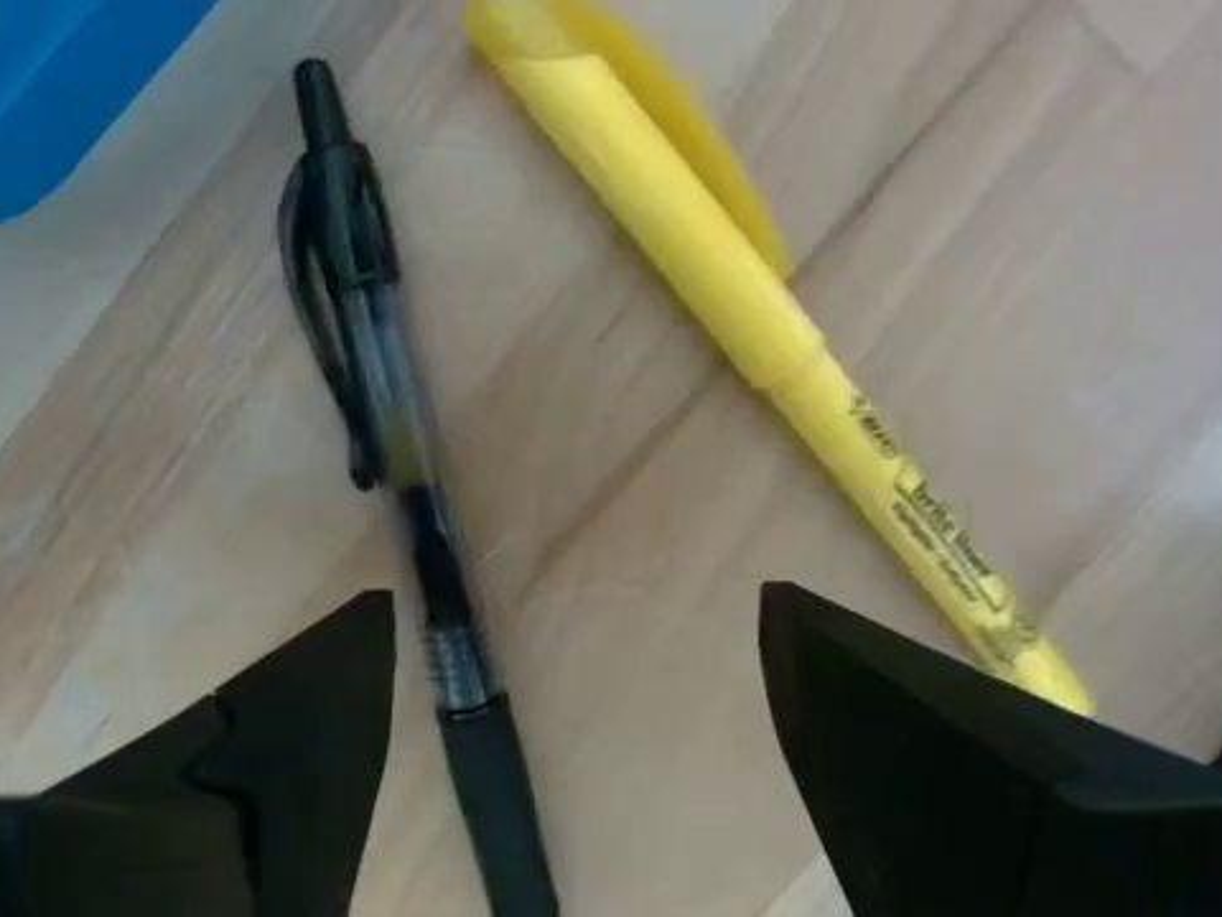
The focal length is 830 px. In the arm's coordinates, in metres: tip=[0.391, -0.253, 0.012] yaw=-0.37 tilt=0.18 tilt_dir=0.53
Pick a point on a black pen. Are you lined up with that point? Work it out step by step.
Black pen: at (398, 472)
Spot straight below the gripper: (554, 583)
Error right in the picture ~ -0.022 m
Error up in the picture ~ 0.017 m
Picture right, in the arm's axes = (cos(yaw), sin(yaw)) = (cos(-0.37), sin(-0.37)) = (0.932, -0.362)
Picture up, in the arm's axes = (-sin(yaw), cos(yaw)) = (0.362, 0.932)
Move = error right * picture right + error up * picture up = -0.022 * (0.932, -0.362) + 0.017 * (0.362, 0.932) = (-0.014, 0.024) m
Target = tip + move = (0.391, -0.253) + (-0.014, 0.024) = (0.377, -0.229) m
Distance to move = sqrt((-0.014)**2 + 0.024**2) = 0.028 m
Lined up (within 0.02 m)? 0.028 >= 0.02, so no
